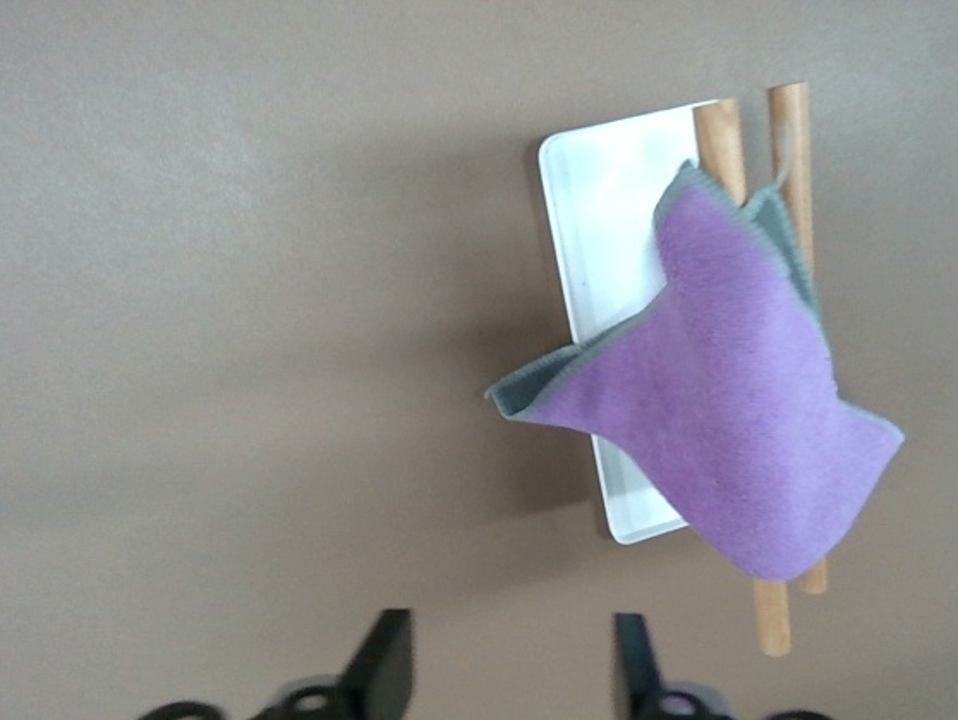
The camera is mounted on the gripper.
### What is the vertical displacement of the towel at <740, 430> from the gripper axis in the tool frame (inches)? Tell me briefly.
Estimate: 1.9 in up.

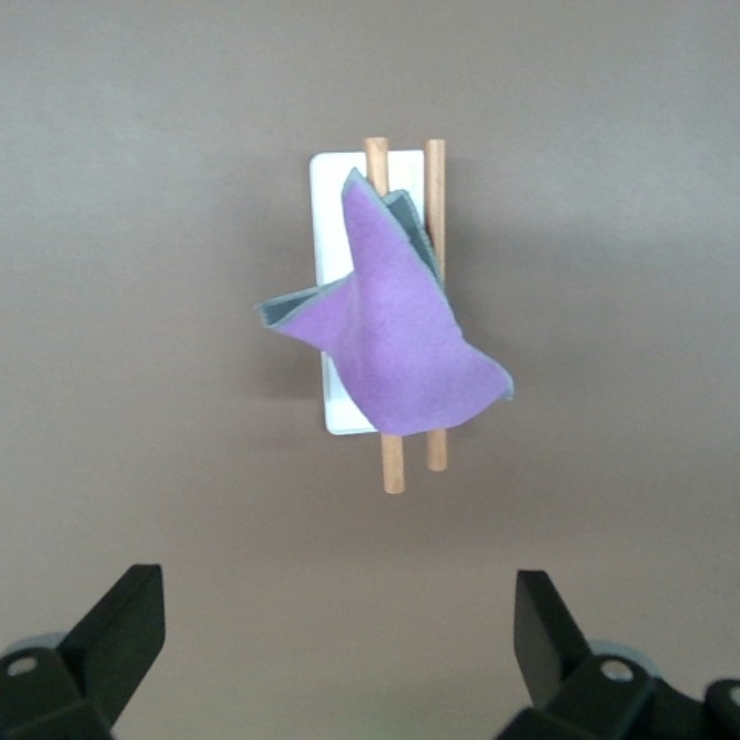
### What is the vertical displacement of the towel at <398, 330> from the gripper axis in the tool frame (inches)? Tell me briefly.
Estimate: 2.8 in up.

